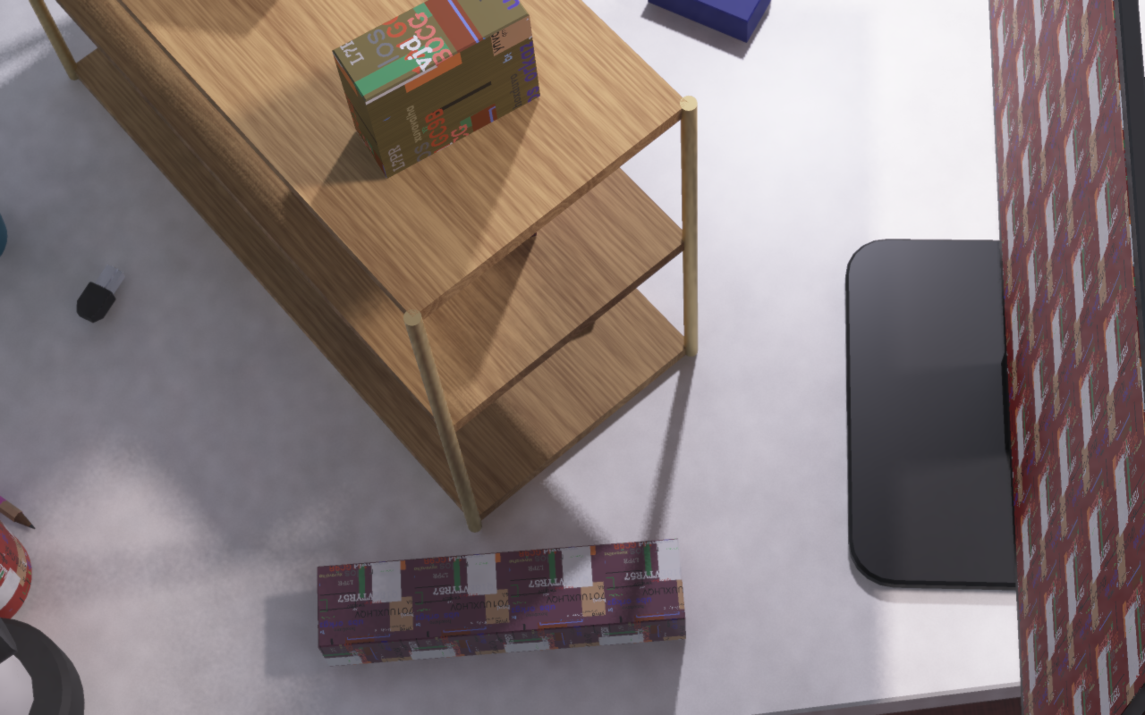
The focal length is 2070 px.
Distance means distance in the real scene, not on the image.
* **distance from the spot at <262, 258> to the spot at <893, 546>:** 422 millimeters
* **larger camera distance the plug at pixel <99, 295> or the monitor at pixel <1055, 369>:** The plug
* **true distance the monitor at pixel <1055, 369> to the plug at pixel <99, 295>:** 602 millimeters
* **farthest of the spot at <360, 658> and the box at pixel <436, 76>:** The spot at <360, 658>
